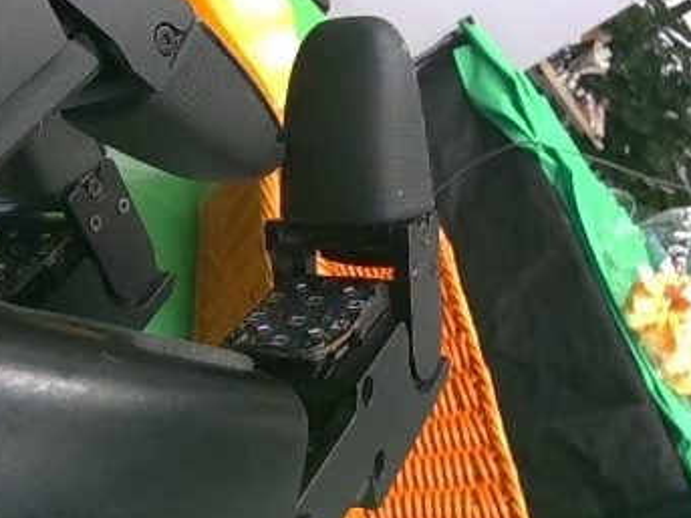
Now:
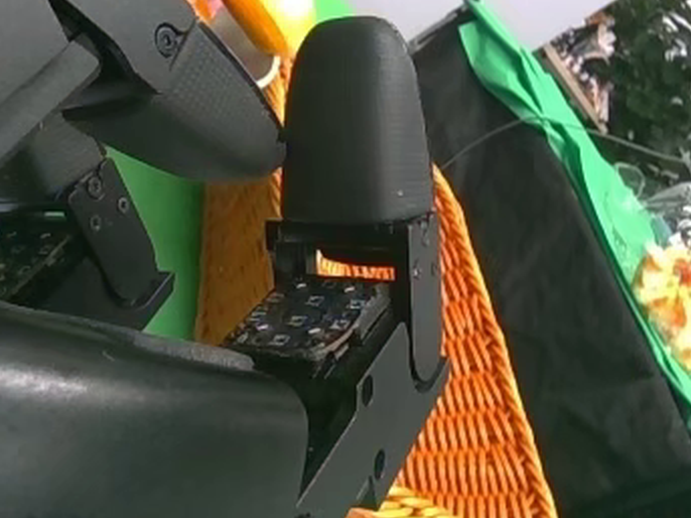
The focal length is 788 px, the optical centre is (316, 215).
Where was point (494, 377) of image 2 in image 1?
[481, 416]
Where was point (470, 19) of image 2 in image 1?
[465, 42]
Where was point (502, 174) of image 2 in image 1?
[496, 197]
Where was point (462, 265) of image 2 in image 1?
[451, 302]
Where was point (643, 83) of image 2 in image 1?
[639, 98]
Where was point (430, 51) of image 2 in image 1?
[424, 74]
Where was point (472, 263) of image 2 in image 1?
[460, 300]
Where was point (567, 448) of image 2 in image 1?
[557, 472]
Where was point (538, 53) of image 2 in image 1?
[534, 71]
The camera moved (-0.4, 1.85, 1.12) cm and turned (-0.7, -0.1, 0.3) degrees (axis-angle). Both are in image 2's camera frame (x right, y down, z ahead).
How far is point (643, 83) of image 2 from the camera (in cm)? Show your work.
Match in image 1: (639, 98)
Lens distortion: small
Without the rotation = (639, 98) rotated by (0.7, 0.1, -0.3) degrees = (641, 86)
Parallax in y = 86 − 83 = 3 px, too small to triangulate
Depth ≈ 445.6 cm
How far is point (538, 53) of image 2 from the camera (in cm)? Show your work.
Match in image 1: (534, 71)
Lens distortion: small
Without the rotation = (534, 71) rotated by (0.7, 0.1, -0.3) degrees = (535, 60)
Parallax in y = 60 − 53 = 7 px, too small to triangulate
Depth ≈ 308.4 cm
